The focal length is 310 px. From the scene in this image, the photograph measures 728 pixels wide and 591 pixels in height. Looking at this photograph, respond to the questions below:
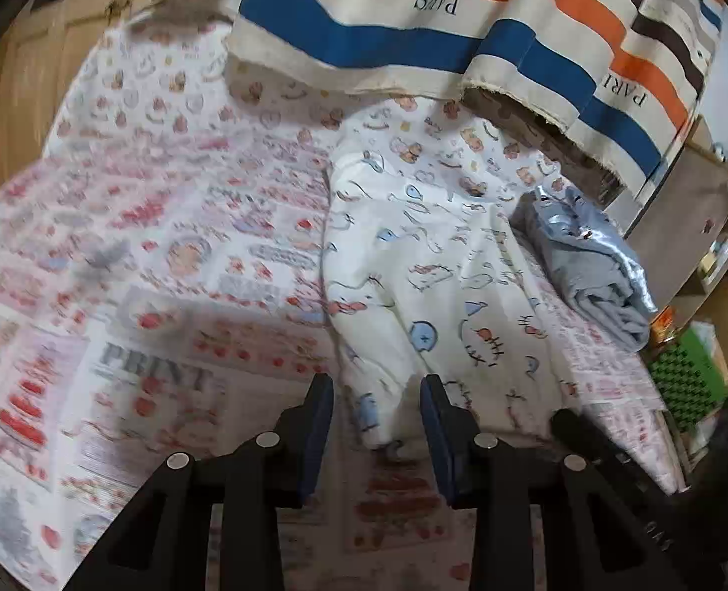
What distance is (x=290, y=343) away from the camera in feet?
0.473

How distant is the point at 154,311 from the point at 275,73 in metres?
0.379

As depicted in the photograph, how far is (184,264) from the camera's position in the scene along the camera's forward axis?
15.1 cm

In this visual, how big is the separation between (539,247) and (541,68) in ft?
0.947

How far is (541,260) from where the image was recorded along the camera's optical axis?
17.24 inches

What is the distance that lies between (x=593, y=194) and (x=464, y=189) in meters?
0.338

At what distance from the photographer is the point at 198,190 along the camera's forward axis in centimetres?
20.8

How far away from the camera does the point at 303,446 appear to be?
0.074 meters

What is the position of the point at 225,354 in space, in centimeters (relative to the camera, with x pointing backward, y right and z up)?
(-12.5, -6.2, -2.6)

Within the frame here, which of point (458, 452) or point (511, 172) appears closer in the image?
point (458, 452)

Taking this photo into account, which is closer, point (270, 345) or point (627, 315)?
point (270, 345)

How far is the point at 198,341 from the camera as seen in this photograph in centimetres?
12.3

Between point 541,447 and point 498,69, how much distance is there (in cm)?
38.1

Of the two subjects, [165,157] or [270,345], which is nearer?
[270,345]

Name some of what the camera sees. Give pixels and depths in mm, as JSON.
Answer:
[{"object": "pink patterned sheet", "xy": [153, 270], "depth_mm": 138}]

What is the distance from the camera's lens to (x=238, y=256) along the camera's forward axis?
173 millimetres

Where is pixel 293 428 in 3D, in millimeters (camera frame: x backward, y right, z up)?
(-82, -21, -39)

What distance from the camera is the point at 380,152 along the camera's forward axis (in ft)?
1.407
